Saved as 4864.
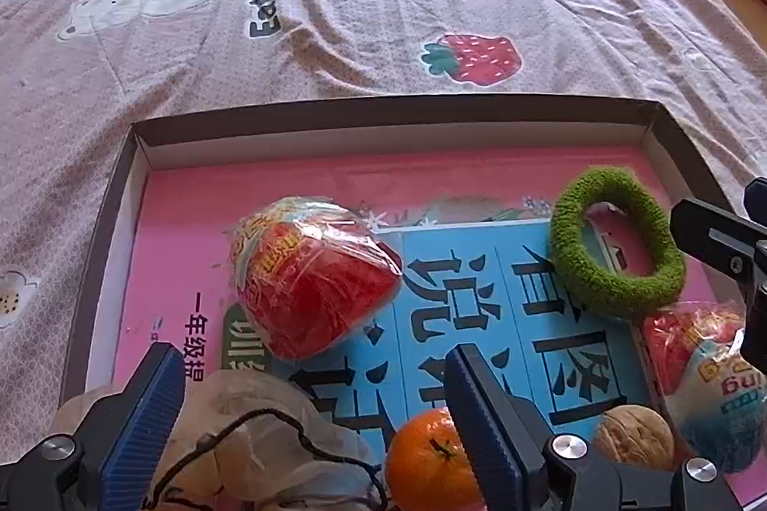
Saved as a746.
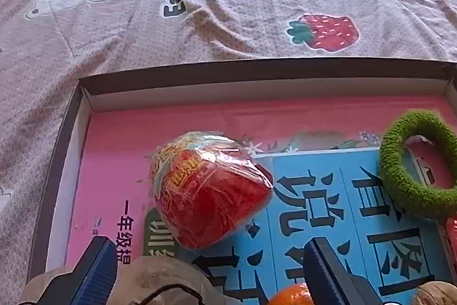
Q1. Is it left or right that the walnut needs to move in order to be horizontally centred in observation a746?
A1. left

